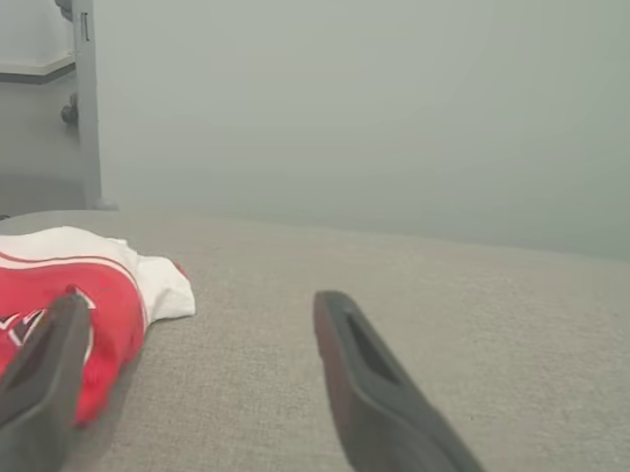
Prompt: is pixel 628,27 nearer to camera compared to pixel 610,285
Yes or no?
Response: No.

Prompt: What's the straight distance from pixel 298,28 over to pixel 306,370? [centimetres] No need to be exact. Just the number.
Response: 48

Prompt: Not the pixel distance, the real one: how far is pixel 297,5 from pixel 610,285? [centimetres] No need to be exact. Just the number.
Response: 43

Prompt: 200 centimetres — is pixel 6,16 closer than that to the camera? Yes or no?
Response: No.

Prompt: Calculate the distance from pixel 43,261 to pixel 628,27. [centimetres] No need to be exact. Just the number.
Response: 66

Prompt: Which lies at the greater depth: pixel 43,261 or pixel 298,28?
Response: pixel 298,28

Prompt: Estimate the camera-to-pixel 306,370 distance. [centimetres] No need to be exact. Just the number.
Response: 31

